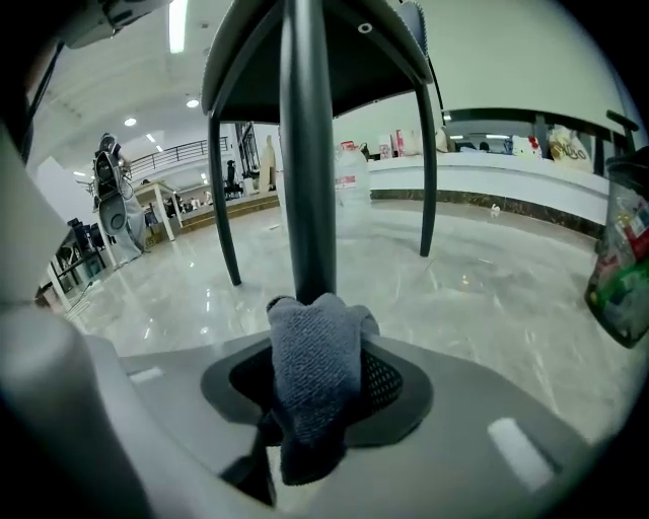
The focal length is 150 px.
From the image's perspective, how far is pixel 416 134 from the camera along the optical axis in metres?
0.985

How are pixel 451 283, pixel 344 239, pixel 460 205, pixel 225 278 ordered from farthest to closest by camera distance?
pixel 460 205
pixel 344 239
pixel 225 278
pixel 451 283

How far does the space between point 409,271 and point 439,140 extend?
4.531ft

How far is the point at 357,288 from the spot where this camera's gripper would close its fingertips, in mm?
198

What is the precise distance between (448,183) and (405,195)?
414mm

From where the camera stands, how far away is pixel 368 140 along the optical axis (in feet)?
4.997

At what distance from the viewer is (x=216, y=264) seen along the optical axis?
518 mm

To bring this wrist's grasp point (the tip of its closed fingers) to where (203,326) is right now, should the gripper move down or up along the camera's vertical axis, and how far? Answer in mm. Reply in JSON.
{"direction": "down", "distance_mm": 81}

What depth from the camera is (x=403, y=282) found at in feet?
0.913

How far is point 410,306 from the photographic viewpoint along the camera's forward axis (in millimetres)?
220

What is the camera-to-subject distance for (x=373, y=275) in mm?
320

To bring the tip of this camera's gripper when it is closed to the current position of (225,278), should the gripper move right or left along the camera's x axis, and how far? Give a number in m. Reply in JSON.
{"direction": "left", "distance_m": 0.279}

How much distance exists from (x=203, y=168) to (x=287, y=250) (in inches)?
375.09

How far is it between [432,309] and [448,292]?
6.0 cm

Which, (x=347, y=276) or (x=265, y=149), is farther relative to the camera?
(x=265, y=149)

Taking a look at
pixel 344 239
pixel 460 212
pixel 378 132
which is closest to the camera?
pixel 344 239

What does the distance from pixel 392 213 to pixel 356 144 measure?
1.435 m

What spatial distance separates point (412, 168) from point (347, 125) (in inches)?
45.54

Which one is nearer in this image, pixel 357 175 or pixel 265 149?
pixel 357 175

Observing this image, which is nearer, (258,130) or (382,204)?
(382,204)

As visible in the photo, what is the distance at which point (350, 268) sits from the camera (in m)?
0.363

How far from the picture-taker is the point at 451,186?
0.934 metres

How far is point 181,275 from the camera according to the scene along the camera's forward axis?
478 mm

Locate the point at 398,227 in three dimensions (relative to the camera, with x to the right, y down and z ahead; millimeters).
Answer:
(305, -123, 580)

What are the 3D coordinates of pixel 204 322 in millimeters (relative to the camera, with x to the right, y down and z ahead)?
(-237, 130, 248)

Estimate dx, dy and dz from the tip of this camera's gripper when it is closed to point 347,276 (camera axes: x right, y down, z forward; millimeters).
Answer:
(61, -12, 230)

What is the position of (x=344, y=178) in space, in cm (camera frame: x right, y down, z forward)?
(18.1, -66.7, 120.5)
